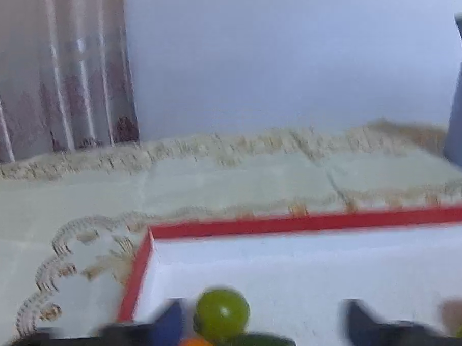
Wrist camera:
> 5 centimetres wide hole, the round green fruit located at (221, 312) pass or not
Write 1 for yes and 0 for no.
1
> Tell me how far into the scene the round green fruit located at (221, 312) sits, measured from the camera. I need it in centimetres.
20.2 centimetres
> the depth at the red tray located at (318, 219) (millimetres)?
286 millimetres
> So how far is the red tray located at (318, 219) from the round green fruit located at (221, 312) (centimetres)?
11.6 centimetres
